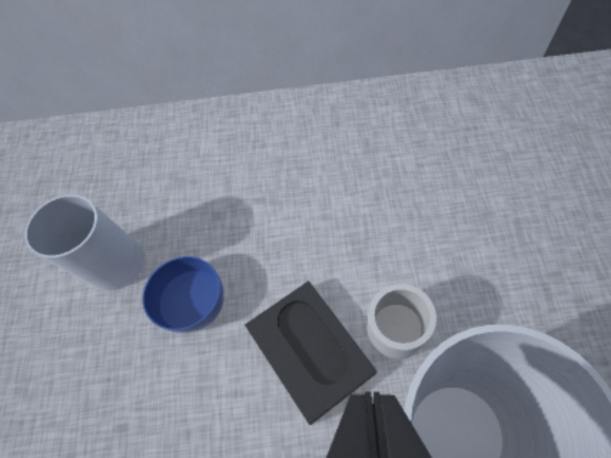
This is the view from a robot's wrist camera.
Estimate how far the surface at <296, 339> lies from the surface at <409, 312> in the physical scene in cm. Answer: 7.7
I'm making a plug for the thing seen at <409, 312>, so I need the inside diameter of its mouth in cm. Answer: 3.3
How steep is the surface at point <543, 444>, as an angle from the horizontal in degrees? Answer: 83
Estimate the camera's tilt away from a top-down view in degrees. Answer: 28
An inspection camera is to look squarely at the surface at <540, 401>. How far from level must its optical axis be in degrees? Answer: 7
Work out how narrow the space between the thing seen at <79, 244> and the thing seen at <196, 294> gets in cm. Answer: 2.2
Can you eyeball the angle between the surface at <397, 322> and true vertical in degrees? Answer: 90
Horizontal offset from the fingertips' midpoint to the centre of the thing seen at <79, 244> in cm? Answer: 21.3
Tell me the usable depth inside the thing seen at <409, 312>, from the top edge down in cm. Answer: 3.1
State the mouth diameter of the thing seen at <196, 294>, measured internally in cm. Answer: 5.0
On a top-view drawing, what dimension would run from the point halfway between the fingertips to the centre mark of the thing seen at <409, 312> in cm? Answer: 6.1
